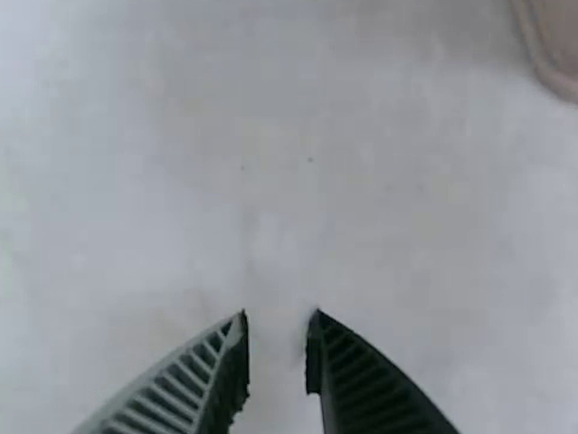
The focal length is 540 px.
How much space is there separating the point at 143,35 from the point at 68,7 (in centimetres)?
2.7

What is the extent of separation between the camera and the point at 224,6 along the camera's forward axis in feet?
0.533

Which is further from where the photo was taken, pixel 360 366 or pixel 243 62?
pixel 243 62

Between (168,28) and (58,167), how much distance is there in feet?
0.178

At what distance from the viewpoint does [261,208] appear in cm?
15.7

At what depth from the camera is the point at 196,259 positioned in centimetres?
15.8

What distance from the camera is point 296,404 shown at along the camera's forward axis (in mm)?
152

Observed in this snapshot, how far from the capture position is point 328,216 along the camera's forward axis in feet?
0.508

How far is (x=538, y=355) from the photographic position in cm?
14.6

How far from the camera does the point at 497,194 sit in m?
0.150

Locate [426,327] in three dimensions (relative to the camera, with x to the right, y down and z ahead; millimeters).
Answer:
(37, 30, 149)

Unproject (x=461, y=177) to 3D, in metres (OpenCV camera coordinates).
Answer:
(0.047, -0.011, 0.152)

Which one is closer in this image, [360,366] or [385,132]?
[360,366]

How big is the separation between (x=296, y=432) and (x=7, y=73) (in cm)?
14.0

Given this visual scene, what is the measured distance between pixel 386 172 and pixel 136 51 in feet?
0.275

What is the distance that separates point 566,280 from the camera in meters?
0.147

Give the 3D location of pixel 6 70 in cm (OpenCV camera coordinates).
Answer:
(-8.9, -4.6, 16.9)

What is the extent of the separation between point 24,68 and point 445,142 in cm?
13.0

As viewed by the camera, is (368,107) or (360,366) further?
(368,107)

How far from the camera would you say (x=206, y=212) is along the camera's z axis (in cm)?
15.9

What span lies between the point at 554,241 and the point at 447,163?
0.035 m
